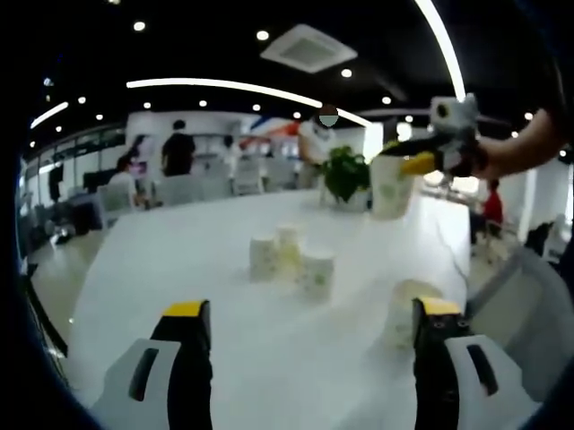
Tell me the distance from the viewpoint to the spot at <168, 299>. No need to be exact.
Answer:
25 centimetres
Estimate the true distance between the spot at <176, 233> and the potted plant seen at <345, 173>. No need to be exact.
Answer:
71 centimetres
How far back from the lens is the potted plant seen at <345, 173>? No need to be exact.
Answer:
80 centimetres
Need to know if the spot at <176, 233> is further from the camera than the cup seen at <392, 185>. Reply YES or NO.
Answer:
YES
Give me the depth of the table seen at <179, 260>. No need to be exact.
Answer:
38 centimetres
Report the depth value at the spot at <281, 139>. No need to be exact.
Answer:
538 centimetres
